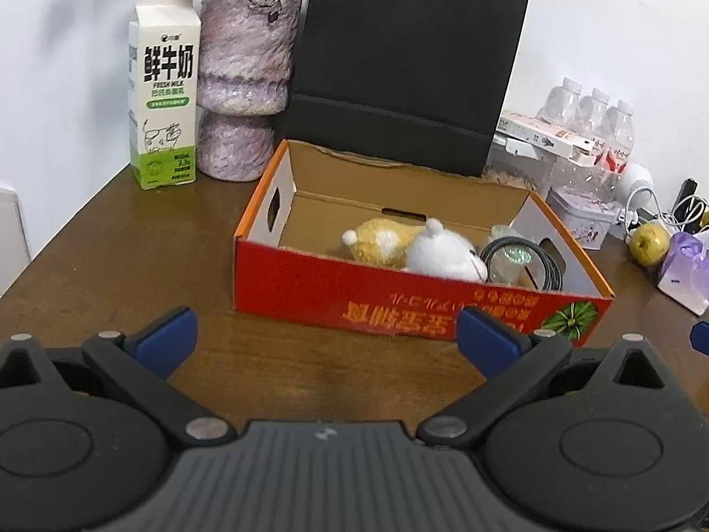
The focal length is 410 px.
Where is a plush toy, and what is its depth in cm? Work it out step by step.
Location: (442, 253)
Edges: (444, 277), (452, 231)
Size in pixels = sqrt((452 - 444)^2 + (277 - 231)^2) = 47 px
Physical size: about 3.5 cm
Depth = focal length * physical size / size in pixels = 410 * 3.5 / 47 = 30.5 cm
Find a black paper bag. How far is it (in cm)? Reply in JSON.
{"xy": [406, 50], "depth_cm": 43.8}
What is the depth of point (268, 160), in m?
0.529
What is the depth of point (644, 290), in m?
0.442
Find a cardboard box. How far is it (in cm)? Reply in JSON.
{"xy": [297, 272], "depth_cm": 28.7}
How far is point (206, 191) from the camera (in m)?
0.484
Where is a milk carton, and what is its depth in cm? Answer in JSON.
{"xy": [164, 31], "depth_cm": 38.5}
